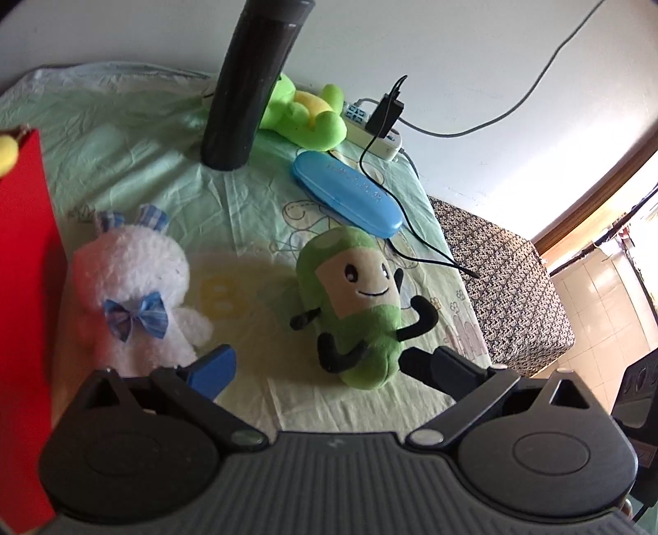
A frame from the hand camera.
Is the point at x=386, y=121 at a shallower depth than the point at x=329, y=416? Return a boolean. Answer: False
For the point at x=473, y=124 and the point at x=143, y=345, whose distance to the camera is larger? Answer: The point at x=473, y=124
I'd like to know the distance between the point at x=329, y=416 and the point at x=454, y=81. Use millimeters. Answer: 646 millimeters
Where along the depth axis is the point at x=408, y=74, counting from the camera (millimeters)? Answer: 502 millimeters
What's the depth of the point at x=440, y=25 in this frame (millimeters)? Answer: 408 millimeters
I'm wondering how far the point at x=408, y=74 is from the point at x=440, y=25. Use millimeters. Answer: 128 millimeters
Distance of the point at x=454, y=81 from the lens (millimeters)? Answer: 520 millimeters
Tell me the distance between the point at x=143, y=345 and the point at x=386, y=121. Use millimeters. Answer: 453 millimeters
